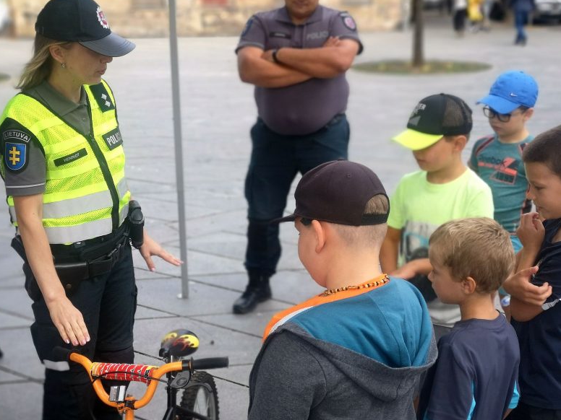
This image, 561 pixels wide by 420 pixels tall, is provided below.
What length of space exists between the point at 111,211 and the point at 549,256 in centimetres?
137

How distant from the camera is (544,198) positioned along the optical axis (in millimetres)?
2220

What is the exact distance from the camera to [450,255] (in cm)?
206

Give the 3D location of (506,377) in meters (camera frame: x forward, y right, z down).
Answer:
(2.01, 0.60, 0.45)

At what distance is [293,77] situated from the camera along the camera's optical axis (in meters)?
3.92

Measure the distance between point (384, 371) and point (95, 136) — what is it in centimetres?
131

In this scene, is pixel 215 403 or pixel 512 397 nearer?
pixel 512 397

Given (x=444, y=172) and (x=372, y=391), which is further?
(x=444, y=172)

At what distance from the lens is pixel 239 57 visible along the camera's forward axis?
159 inches

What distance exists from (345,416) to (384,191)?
47 centimetres

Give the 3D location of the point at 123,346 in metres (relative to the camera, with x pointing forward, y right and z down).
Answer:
(2.67, -0.56, 0.49)

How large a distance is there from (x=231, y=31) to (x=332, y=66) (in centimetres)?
696

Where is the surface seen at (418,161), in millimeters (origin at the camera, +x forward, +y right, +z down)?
(2752, 504, -178)

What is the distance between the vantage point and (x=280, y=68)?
12.9ft

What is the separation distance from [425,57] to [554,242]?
1691 cm

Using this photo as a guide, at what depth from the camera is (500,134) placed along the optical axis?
345 cm

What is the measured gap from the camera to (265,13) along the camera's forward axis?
412 centimetres

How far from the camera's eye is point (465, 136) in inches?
108

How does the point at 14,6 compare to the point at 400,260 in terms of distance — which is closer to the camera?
the point at 400,260

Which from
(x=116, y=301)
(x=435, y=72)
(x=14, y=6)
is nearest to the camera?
(x=116, y=301)

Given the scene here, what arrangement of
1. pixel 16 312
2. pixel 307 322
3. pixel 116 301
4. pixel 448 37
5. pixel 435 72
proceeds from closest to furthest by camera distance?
pixel 307 322 → pixel 116 301 → pixel 16 312 → pixel 435 72 → pixel 448 37

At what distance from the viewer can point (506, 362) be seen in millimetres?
2006

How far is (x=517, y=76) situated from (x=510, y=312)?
1.44 metres
